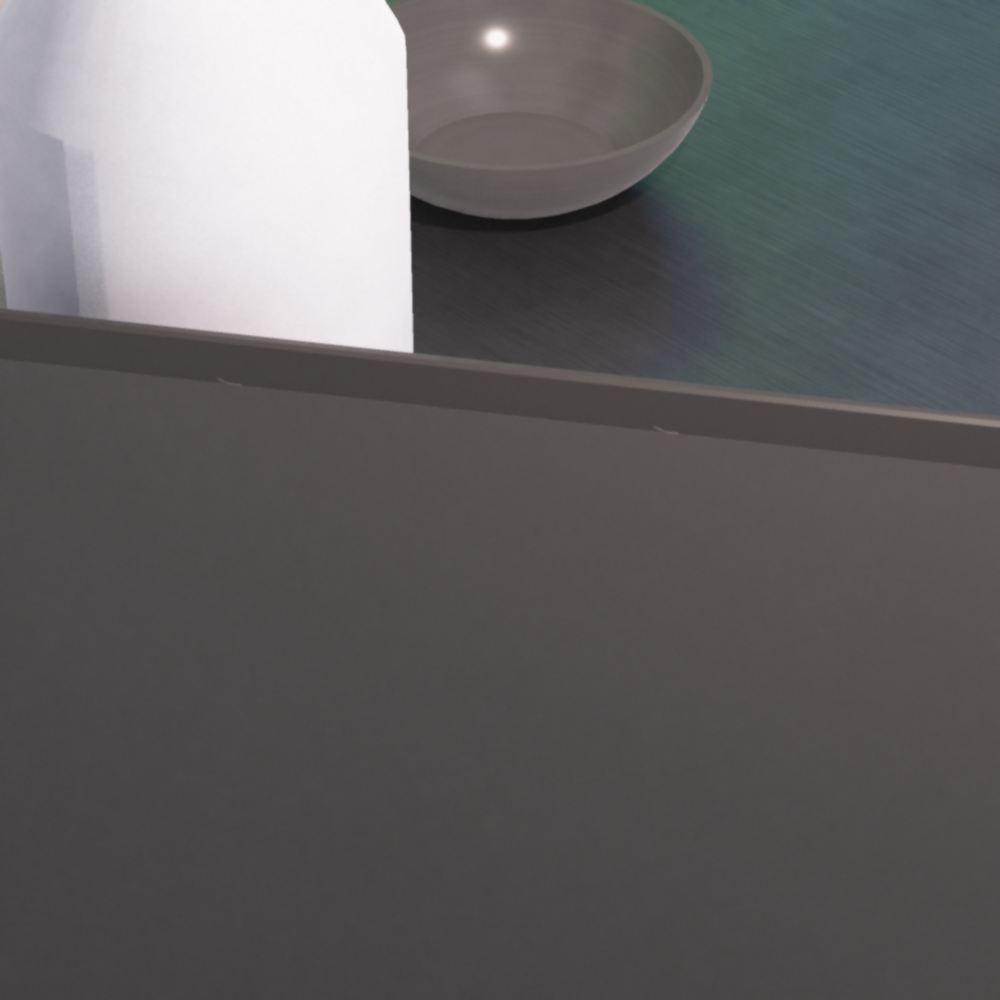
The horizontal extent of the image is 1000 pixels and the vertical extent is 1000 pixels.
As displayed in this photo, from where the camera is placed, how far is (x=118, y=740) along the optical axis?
637mm

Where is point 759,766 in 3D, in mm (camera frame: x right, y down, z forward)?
(50, 52, 613)

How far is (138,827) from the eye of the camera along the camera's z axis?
64.0 centimetres

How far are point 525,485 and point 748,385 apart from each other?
37.1 cm

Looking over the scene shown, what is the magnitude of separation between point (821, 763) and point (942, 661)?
0.031 meters

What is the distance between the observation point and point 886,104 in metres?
1.120

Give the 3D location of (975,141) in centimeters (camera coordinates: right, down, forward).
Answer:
(16.5, -12.5, 109.8)

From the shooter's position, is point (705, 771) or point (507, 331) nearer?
point (705, 771)

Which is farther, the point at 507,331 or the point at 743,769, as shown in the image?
the point at 507,331

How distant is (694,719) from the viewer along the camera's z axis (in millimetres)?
614

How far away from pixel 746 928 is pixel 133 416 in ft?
0.516

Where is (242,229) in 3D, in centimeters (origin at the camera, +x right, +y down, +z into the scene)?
(-5.2, -5.4, 63.2)

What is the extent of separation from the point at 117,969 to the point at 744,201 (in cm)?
49.0

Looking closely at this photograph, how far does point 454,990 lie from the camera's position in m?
0.633

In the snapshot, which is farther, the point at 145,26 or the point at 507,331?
the point at 507,331

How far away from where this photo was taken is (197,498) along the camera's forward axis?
625 millimetres

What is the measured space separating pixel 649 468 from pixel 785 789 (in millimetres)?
68

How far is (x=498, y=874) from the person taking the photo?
0.627 metres

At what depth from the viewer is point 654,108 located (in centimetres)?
108.4

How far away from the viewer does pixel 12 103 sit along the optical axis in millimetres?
634

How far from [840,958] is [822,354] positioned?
1.299 ft
